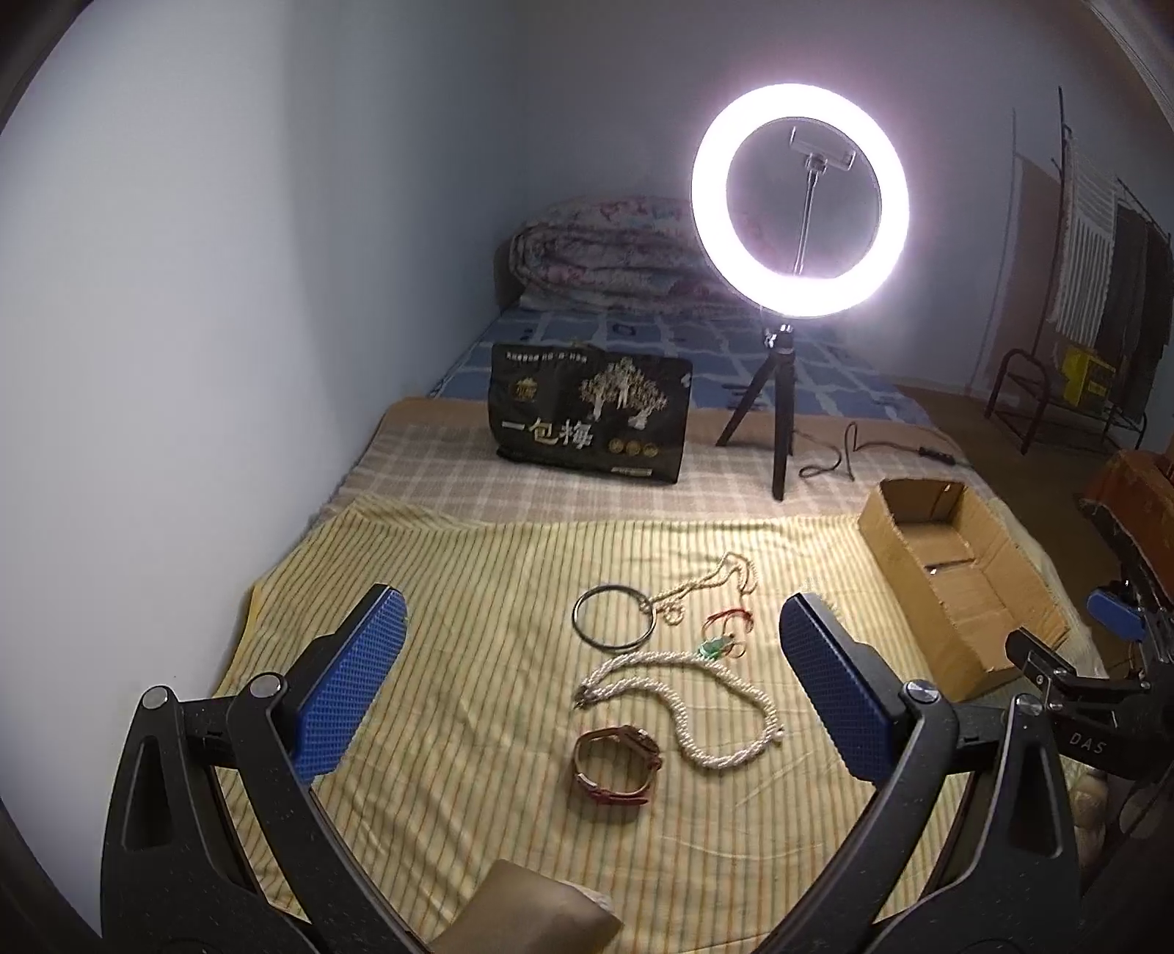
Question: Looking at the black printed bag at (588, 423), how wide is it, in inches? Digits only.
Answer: 6

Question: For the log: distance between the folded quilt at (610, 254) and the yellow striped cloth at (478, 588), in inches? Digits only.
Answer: 39

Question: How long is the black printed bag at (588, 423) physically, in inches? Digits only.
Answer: 9

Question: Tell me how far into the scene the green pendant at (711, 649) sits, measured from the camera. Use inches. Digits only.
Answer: 13

